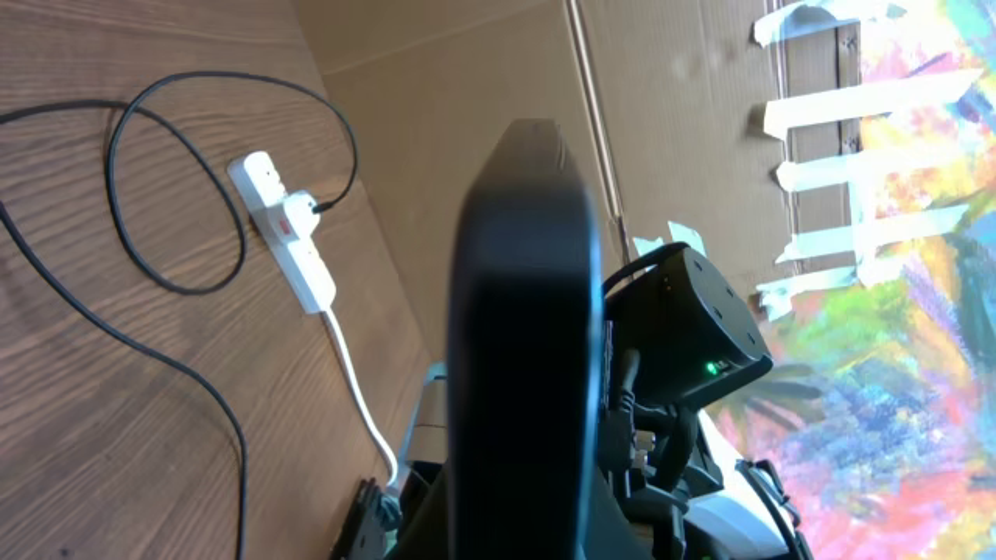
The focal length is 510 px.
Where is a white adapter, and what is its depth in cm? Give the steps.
Pixel: (282, 210)
Endpoints: (253, 153), (332, 301)
Apparent size = sqrt((332 - 253)^2 + (301 - 153)^2) = 168 px
Actual size ≈ 20.6 cm
Distance = focal length * actual size / apparent size = 510 * 20.6 / 168 = 62.5 cm
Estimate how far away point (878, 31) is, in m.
0.81
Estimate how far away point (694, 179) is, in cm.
91.1
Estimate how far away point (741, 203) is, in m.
0.92
